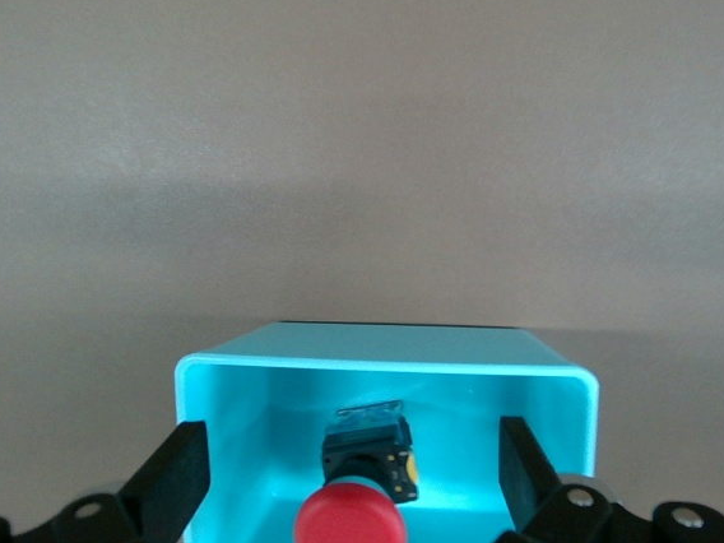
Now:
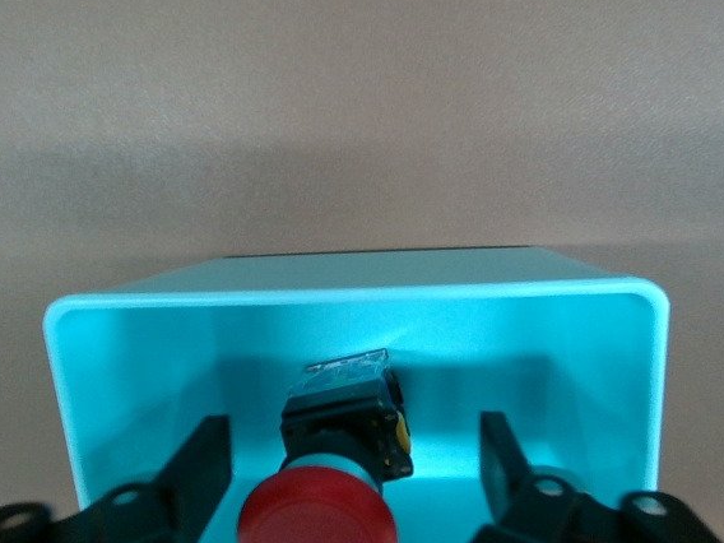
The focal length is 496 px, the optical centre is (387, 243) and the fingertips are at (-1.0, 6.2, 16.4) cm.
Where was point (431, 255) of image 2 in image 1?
[440, 330]
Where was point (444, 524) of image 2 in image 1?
out of view
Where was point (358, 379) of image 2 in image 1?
[380, 423]
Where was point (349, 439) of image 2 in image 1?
[373, 468]
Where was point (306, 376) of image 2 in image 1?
[338, 418]
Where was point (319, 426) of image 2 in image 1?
[350, 457]
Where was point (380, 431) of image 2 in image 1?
[395, 464]
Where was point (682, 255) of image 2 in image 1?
[632, 343]
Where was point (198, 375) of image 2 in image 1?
[256, 416]
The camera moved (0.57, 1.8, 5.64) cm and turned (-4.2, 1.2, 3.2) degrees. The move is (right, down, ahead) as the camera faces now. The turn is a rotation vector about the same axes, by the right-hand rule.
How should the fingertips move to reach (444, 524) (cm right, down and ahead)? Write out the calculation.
Same point in image 1: out of view, so can't triangulate
Depth ≈ 17.5 cm
Right of the camera = (x − centre x) × depth ÷ focal length = (444 − 387) × 17.5 ÷ 496 = 2.0 cm
Down from the camera = (y − centre y) × depth ÷ focal length = (524 − 243) × 17.5 ÷ 496 = 9.9 cm
Offset = (right, down, depth) − fingertips = (2.0, 9.9, 17.5) − (-1.0, 6.2, 16.4) = (3.0, 3.7, 1.1) cm
Is that point where the fingertips would close? no
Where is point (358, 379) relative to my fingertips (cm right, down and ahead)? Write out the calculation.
Same point in image 1: (380, 423)
Lens distortion: small
Without the rotation = (380, 423) rotated by (4.2, -1.2, -3.2) degrees = (379, 383)
Parallax in x = 379 − 358 = 21 px
Pixels from centre = 379 − 387 = -8 px
Depth = (focal length × move right − pixels from centre × move ahead) ÷ parallax = (496 × 0.57 − (-8) × 5.64) ÷ 21 = (282.72 − (-45.12)) ÷ 21 = 327.84 ÷ 21 = 15.6 cm
Right of the camera = (x − centre x) × depth ÷ focal length = (358 − 387) × 15.6 ÷ 496 = -0.9 cm
Down from the camera = (y − centre y) × depth ÷ focal length = (379 − 243) × 15.6 ÷ 496 = 4.3 cm
Offset = (right, down, depth) − fingertips = (-0.9, 4.3, 15.6) − (-1.0, 6.2, 16.4) = (0.1, -1.9, -0.8) cm
Is that point where the fingertips would close? no
